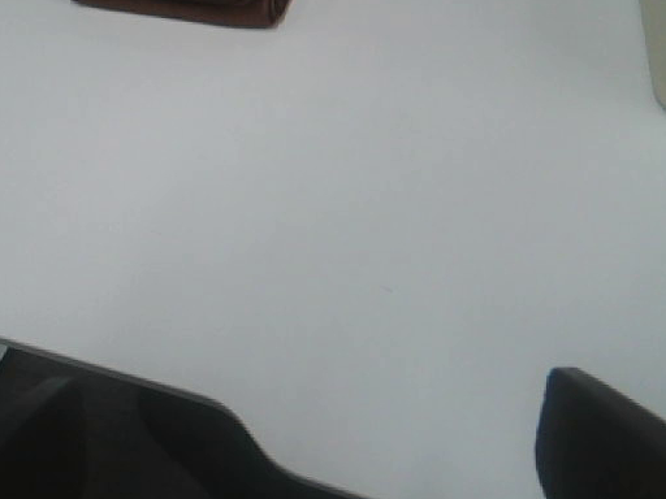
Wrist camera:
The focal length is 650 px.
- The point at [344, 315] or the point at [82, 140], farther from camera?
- The point at [82, 140]
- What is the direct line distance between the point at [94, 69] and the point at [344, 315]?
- 280 millimetres
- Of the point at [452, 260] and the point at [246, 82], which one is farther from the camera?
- The point at [246, 82]
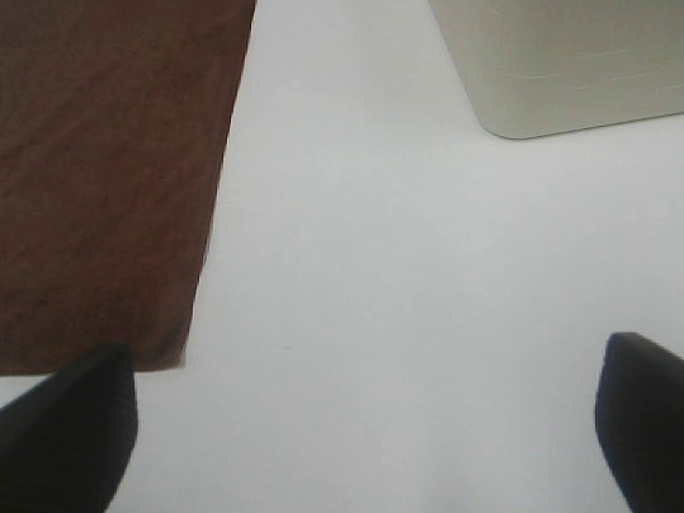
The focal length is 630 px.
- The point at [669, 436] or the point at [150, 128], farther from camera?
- The point at [150, 128]
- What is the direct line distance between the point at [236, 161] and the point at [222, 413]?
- 198 millimetres
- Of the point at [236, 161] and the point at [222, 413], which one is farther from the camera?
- The point at [236, 161]
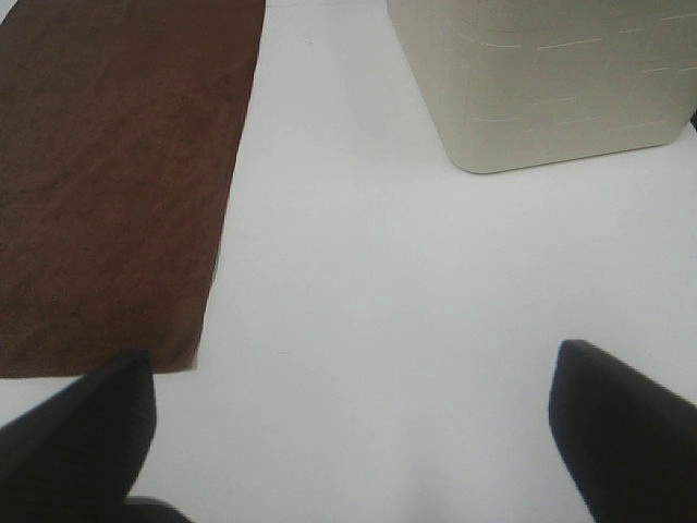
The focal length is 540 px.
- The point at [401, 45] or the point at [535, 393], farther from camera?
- The point at [401, 45]
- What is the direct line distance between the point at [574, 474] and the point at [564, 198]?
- 385 millimetres
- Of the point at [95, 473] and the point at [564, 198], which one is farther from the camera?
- The point at [564, 198]
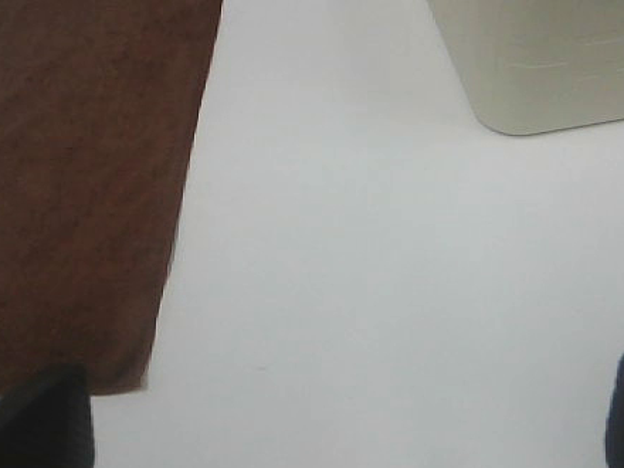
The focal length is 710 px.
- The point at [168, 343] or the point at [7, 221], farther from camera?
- The point at [7, 221]
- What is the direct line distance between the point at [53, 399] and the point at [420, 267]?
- 328 millimetres
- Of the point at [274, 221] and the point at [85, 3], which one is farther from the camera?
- The point at [85, 3]
